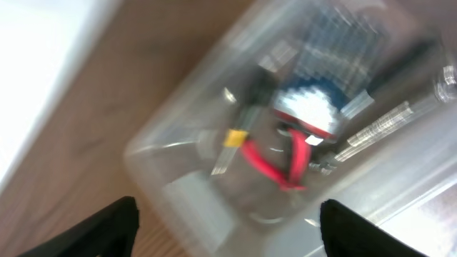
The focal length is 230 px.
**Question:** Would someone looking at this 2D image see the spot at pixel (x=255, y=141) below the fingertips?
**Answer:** no

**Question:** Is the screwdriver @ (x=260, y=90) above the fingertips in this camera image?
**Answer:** yes

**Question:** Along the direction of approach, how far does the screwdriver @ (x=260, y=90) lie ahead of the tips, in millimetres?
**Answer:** 205 millimetres

